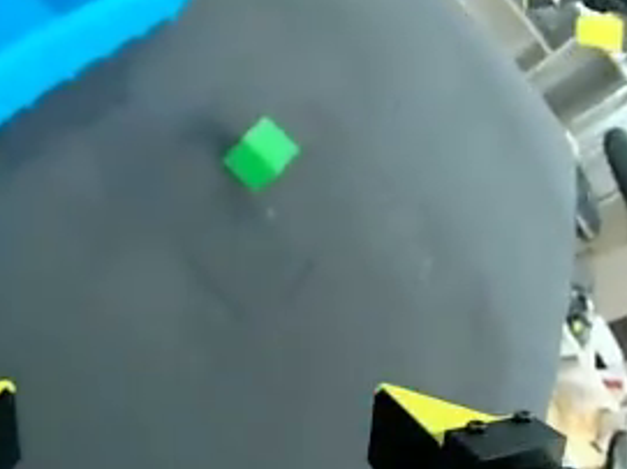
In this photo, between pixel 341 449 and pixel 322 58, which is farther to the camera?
pixel 322 58

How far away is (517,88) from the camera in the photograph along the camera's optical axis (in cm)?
71.6

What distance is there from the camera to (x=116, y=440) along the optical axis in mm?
209

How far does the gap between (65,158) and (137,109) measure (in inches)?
2.42

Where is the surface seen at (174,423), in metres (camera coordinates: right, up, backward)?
(-0.067, -0.099, -0.231)

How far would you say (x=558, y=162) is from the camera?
71.6 centimetres

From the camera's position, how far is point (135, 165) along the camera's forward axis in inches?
10.59

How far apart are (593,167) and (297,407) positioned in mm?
2235

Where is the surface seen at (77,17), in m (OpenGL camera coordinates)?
(-0.109, 0.106, -0.198)

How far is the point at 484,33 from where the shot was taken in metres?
0.738

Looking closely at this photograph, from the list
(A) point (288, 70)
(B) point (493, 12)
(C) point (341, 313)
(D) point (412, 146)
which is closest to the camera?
(C) point (341, 313)

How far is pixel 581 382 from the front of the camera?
1702mm

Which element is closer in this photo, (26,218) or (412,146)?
(26,218)

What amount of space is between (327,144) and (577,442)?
203.7 centimetres

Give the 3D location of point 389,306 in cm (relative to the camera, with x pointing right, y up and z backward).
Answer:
(5.8, -5.3, -35.9)

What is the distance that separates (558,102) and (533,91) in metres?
2.202

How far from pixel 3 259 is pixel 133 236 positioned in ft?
0.239

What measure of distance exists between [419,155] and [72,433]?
0.374m

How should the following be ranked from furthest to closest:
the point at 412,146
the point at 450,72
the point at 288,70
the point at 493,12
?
the point at 493,12, the point at 450,72, the point at 412,146, the point at 288,70

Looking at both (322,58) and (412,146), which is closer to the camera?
(322,58)

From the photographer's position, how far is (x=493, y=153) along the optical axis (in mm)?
562

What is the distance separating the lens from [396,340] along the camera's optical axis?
35.1 centimetres

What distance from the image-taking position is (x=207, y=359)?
0.840ft
